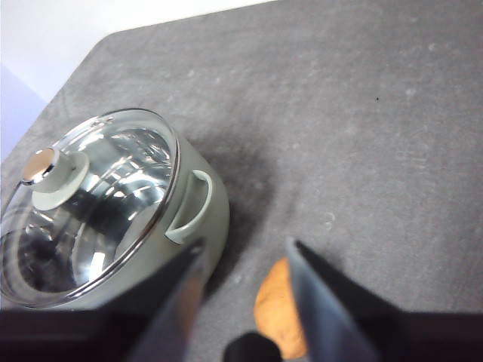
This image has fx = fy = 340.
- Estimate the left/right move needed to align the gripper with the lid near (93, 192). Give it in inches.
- 7.9 in left or so.
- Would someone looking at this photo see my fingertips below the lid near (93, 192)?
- Yes.
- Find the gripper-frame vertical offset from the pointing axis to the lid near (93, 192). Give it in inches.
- Move the gripper 4.1 in down.
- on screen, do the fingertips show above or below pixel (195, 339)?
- In the photo, the fingertips are above pixel (195, 339).
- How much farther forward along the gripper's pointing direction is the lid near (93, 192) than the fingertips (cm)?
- Roughly 29.4 cm.
